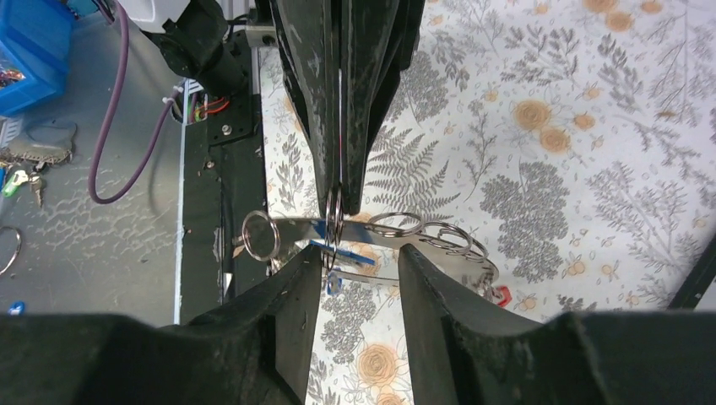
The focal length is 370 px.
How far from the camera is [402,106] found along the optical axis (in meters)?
0.466

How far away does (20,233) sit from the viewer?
55.6 cm

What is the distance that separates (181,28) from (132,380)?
0.468 meters

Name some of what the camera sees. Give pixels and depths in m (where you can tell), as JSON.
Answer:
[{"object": "blue tag", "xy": [339, 251]}, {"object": "red tag", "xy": [503, 295], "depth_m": 0.365}, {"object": "keyring", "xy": [295, 225]}]

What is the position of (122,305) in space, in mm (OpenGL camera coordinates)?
(-310, -128, -468)

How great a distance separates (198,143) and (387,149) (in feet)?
0.917

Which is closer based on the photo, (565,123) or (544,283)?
(544,283)

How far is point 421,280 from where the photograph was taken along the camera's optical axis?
101 mm

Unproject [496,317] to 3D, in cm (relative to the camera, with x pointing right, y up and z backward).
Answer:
(2.8, -2.3, -7.5)

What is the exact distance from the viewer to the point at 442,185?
419mm

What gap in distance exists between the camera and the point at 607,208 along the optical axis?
0.368 metres

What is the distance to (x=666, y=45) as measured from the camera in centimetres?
40.9

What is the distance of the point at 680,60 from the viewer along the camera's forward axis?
399 millimetres

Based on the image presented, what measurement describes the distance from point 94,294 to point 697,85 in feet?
2.503

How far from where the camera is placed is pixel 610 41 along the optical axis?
0.427 m

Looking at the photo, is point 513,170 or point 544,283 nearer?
point 544,283

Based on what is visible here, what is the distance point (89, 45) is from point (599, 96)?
838 millimetres

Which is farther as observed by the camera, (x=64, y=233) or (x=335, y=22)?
(x=64, y=233)
